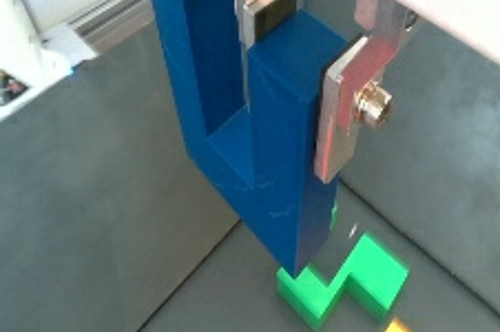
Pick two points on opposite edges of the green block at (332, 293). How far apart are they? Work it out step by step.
Real span ≈ 12.5 cm
Opposite edges: (295, 309), (402, 265)
Span in the image = √((402 − 295)² + (309 − 265)²) = 116 px
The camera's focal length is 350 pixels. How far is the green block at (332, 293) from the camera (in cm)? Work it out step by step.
Depth = focal length × real span / span in the image = 350 × 12.5 / 116 = 37.7 cm
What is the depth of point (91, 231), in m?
0.357
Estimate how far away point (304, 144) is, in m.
0.138
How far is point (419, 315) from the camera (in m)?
0.394
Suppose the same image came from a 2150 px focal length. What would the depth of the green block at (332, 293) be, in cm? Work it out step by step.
Depth = focal length × real span / span in the image = 2150 × 12.5 / 116 = 231.7 cm
